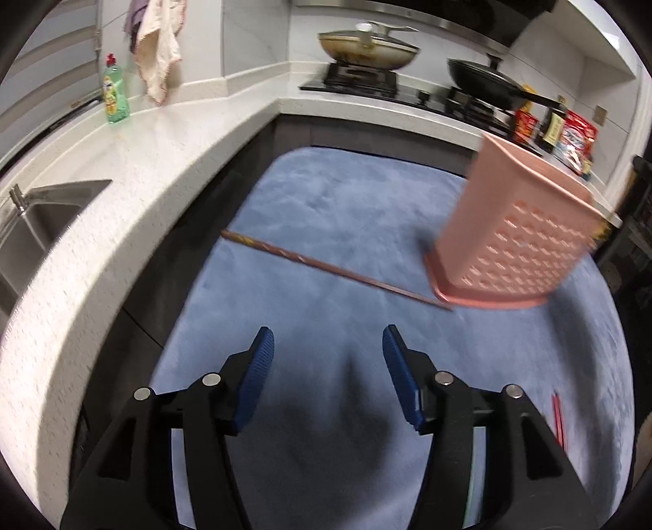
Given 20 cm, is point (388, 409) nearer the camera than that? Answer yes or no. yes
